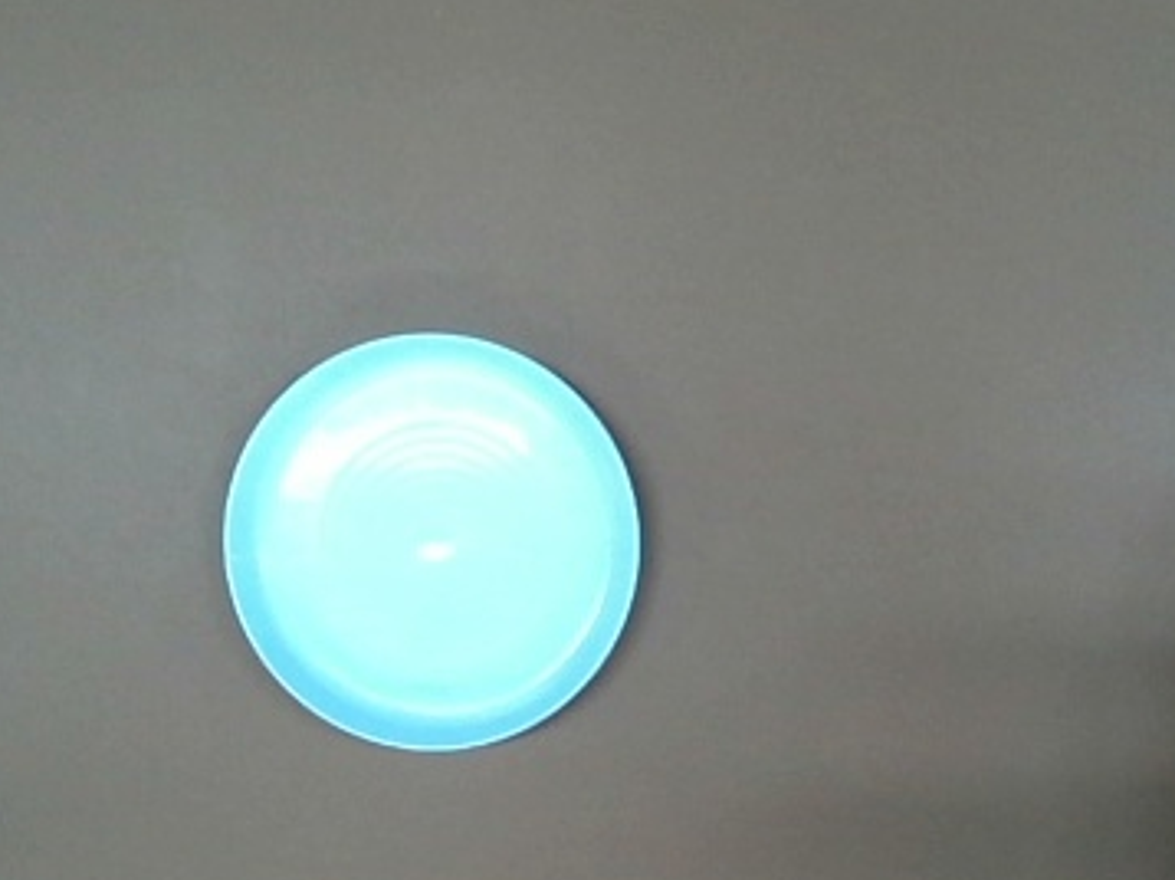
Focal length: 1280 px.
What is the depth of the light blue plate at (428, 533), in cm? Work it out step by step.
True size ~ 18.5 cm
Edge pixels: (284, 394), (579, 689)
Size in the image = sqrt((579 - 284)**2 + (689 - 394)**2) = 417 px
Depth = focal length * true size / size in the image = 1280 * 18.5 / 417 = 56.8 cm
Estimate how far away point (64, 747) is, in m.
0.59
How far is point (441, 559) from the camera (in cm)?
57.9
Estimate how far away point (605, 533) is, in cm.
57.4
